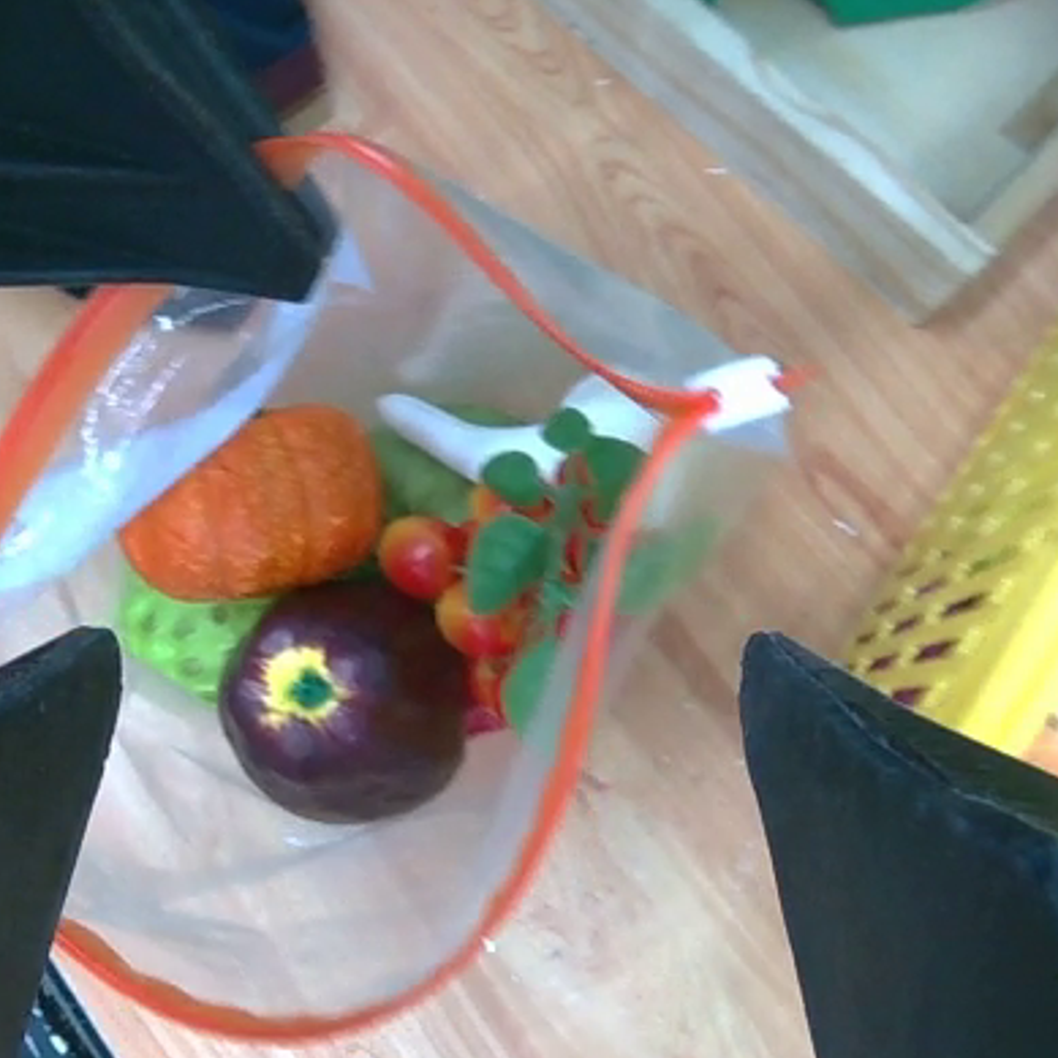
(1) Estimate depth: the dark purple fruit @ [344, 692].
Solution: About 278 millimeters.
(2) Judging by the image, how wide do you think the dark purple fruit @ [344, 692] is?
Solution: Something like 69 millimeters.
